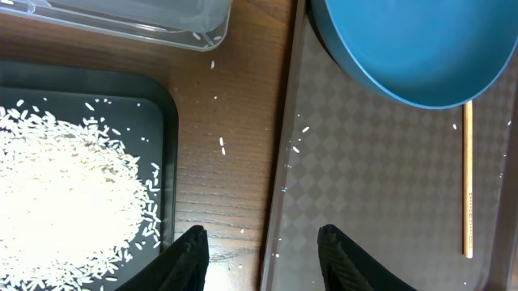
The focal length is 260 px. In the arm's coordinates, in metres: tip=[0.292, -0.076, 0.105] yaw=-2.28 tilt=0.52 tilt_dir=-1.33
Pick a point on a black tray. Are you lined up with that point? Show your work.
Black tray: at (139, 110)
Spot straight below the gripper: (211, 182)
Gap right in the picture ≈ -0.052 m
Gap up in the picture ≈ 0.054 m
Picture right, in the arm's axes = (cos(yaw), sin(yaw)) = (cos(-2.28), sin(-2.28)) = (-0.651, -0.759)
Picture up, in the arm's axes = (-sin(yaw), cos(yaw)) = (0.759, -0.651)
Move = gap right × picture right + gap up × picture up = -0.052 × (-0.651, -0.759) + 0.054 × (0.759, -0.651) = (0.075, 0.004) m
Goal = tip + move = (0.292, -0.076) + (0.075, 0.004) = (0.367, -0.072) m
Distance to move = √(0.075² + 0.004²) = 0.075 m
Lined up (within 0.02 m)? 0.075 ≥ 0.02, so no
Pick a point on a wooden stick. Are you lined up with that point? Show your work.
Wooden stick: at (466, 166)
Spot straight below the gripper: (211, 182)
Gap right in the picture ≈ 0.270 m
Gap up in the picture ≈ 0.008 m
Picture right, in the arm's axes = (cos(yaw), sin(yaw)) = (cos(-2.28), sin(-2.28)) = (-0.651, -0.759)
Picture up, in the arm's axes = (-sin(yaw), cos(yaw)) = (0.759, -0.651)
Move = gap right × picture right + gap up × picture up = 0.270 × (-0.651, -0.759) + 0.008 × (0.759, -0.651) = (-0.170, -0.210) m
Goal = tip + move = (0.292, -0.076) + (-0.170, -0.210) = (0.122, -0.286) m
Distance to move = √((-0.170)² + (-0.210)²) = 0.270 m
Lined up (within 0.02 m)? 0.270 ≥ 0.02, so no
